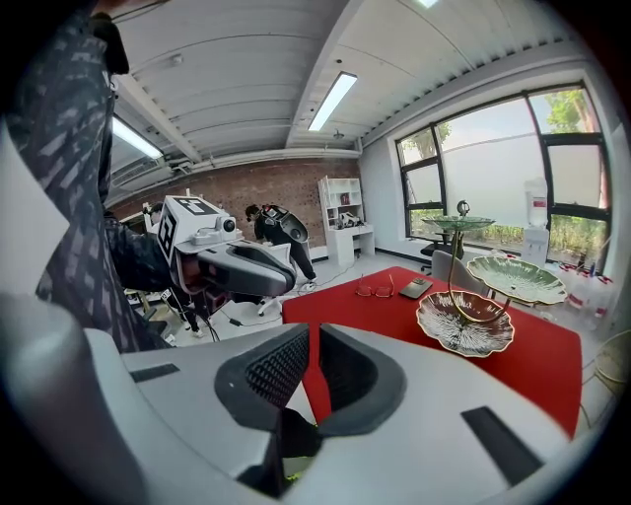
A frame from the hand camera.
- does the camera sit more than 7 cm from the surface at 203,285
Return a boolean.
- true
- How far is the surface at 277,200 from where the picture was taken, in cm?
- approximately 324.4 cm
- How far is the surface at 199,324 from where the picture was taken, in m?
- approximately 1.576 m
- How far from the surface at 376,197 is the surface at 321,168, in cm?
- approximately 153.0 cm
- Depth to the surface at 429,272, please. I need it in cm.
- approximately 207.6 cm
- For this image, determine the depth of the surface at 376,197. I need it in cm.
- approximately 342.4 cm
